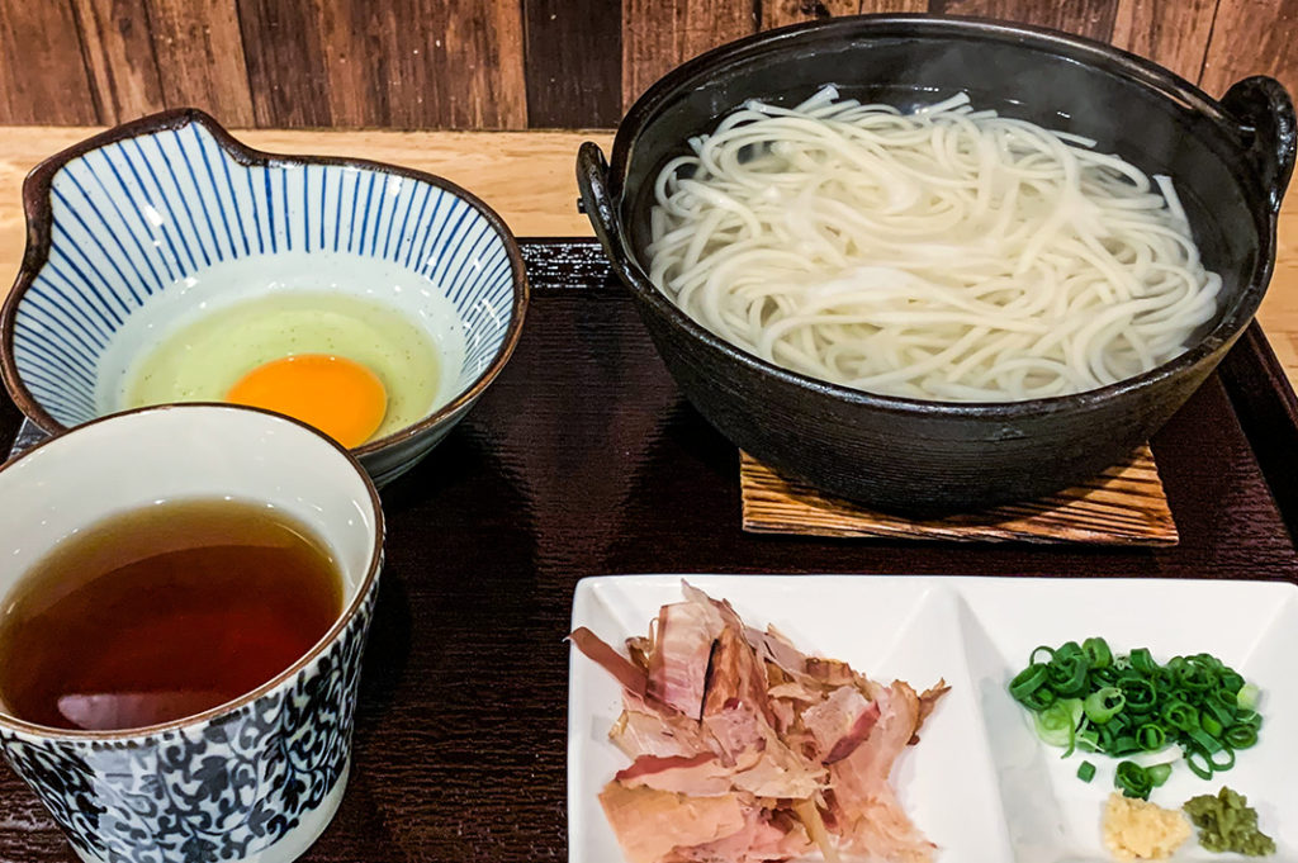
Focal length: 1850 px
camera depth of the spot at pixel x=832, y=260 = 0.506 m
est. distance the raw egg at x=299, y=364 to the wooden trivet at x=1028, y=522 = 0.205 m
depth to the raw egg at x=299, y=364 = 0.518 m
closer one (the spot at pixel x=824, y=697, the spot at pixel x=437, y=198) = the spot at pixel x=824, y=697
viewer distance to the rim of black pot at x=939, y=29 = 0.533 m
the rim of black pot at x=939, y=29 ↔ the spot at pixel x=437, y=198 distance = 0.153 m
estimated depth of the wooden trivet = 0.485 m
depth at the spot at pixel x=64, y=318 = 0.496 m
